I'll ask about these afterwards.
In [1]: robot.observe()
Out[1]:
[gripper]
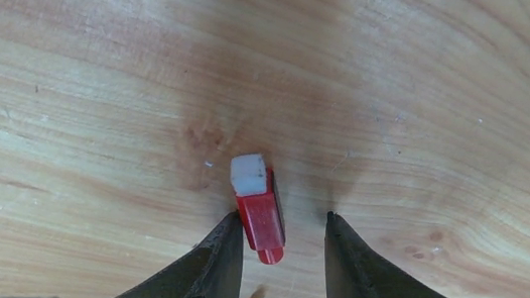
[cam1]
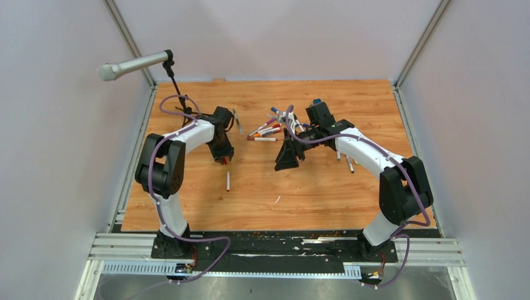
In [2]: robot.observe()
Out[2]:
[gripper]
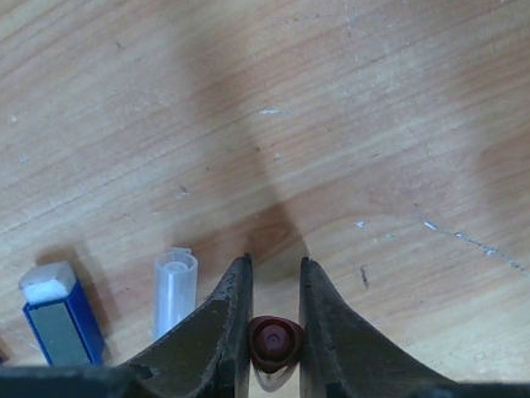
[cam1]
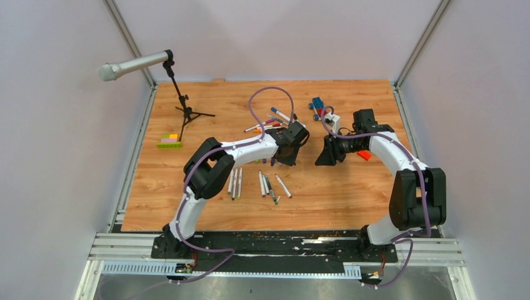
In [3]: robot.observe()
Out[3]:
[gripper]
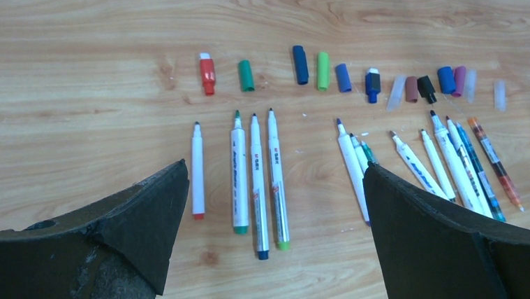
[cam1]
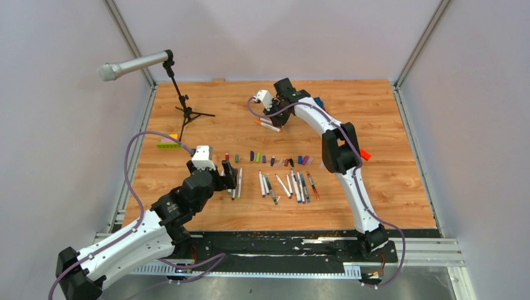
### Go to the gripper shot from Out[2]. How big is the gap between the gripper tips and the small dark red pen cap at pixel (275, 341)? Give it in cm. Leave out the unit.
3.0

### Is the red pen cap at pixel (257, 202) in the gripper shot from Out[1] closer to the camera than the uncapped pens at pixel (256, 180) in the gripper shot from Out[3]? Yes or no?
yes

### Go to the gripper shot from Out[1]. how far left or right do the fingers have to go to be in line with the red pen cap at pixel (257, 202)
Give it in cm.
left 0.8

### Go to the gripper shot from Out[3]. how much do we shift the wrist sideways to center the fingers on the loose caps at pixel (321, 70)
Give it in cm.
right 4.6

